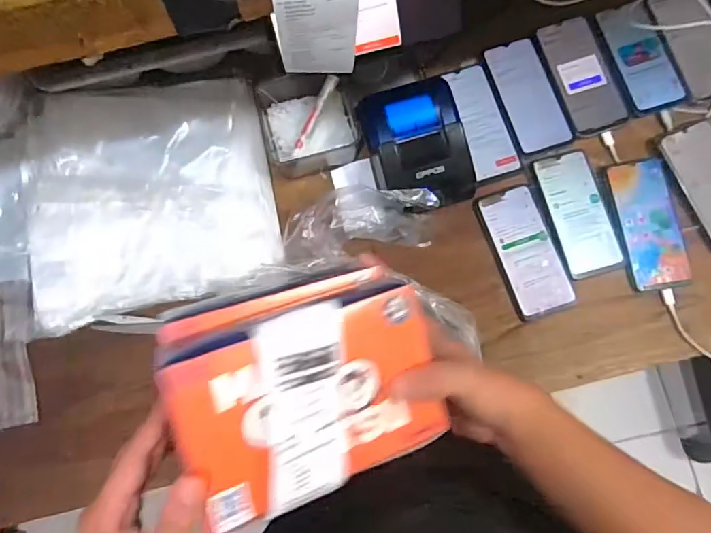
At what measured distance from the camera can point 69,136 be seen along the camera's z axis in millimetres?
614

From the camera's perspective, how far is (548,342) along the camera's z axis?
65.0 centimetres

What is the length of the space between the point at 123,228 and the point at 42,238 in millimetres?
100

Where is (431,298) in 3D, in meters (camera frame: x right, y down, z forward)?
(0.088, 0.036, 0.606)

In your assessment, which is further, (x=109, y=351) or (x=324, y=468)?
(x=109, y=351)

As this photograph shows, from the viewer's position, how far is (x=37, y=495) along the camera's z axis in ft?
2.084

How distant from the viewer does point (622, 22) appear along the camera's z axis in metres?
0.679

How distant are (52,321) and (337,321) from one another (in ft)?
1.537

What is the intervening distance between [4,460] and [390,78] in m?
0.692

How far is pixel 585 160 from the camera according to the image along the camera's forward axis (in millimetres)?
665

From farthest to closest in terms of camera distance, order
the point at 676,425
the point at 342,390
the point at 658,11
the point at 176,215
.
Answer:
the point at 676,425 → the point at 658,11 → the point at 176,215 → the point at 342,390

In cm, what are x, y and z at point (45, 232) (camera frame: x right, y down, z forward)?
(-38.9, -4.3, 61.4)

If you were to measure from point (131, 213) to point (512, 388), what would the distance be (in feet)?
1.594

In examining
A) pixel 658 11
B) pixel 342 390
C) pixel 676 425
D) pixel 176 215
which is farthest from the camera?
pixel 676 425

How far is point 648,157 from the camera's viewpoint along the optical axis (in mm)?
660

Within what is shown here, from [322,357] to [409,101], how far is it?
1.288 feet

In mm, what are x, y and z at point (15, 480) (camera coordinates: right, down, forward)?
(-417, 259, 629)

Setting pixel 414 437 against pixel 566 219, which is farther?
pixel 566 219

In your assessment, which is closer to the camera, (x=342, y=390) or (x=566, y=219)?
(x=342, y=390)

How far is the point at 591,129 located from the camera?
2.199 ft

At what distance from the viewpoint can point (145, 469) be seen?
0.342 metres

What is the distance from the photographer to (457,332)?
596mm

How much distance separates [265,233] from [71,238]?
0.245 m
